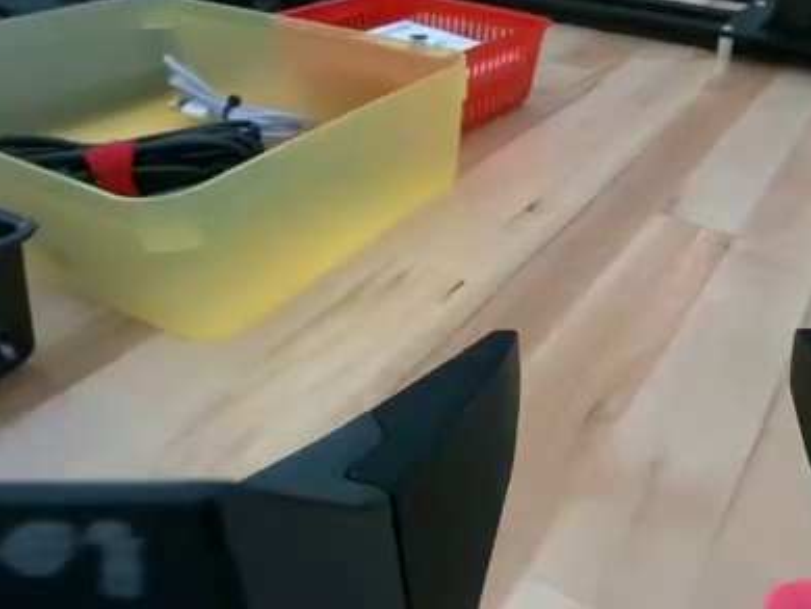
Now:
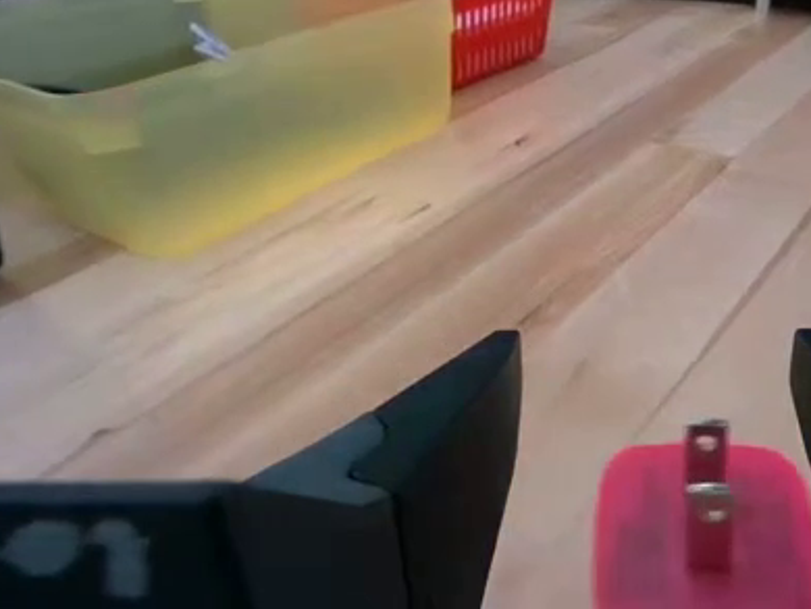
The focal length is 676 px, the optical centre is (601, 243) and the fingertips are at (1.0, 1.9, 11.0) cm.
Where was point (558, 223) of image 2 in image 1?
[594, 305]
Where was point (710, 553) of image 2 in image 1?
out of view
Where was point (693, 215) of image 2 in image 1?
[713, 298]
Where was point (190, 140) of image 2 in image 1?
[242, 232]
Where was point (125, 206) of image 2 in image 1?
[165, 289]
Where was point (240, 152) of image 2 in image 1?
[282, 236]
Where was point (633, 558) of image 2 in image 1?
out of view
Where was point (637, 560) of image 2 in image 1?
out of view
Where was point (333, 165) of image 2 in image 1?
[357, 233]
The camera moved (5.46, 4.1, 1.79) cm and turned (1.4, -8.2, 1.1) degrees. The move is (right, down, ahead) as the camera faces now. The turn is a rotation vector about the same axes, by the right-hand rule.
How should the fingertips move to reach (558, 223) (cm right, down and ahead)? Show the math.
In image 1: (594, 305)
Lens distortion: small
Without the rotation = (594, 305) rotated by (-1.4, 8.2, -1.1) degrees = (693, 322)
Disparity in x = 693 - 558 = 135 px
Pixels from centre = 693 - 601 = 92 px
Depth = (focal length * move right - pixels from centre * move ahead) / disparity = (676 * 5.46 - 92 * 1.79) / 135 = (3690.96 - 164.68) / 135 = 3526.28 / 135 = 26.1 cm
Right of the camera = (x - centre x) * depth / focal length = (558 - 601) * 26.1 / 676 = -1.7 cm
Down from the camera = (y - centre y) * depth / focal length = (223 - 243) * 26.1 / 676 = -0.8 cm
From the fingertips = (right, down, depth) - fingertips = (-1.7, -0.8, 26.1) - (1.0, 1.9, 11.0) = (-2.7, -2.7, 15.1) cm
If I closed now, would that point be between the fingertips? no
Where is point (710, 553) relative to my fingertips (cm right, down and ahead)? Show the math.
In image 1: out of view, so can't triangulate
Estimated depth ≈ 9.5 cm
Right of the camera = (x - centre x) * depth / focal length = (710 - 601) * 9.5 / 676 = 1.5 cm
Down from the camera = (y - centre y) * depth / focal length = (553 - 243) * 9.5 / 676 = 4.4 cm
From the fingertips = (right, down, depth) - fingertips = (1.5, 4.4, 9.5) - (1.0, 1.9, 11.0) = (0.5, 2.5, -1.5) cm
If I closed now, would that point be between the fingertips? no
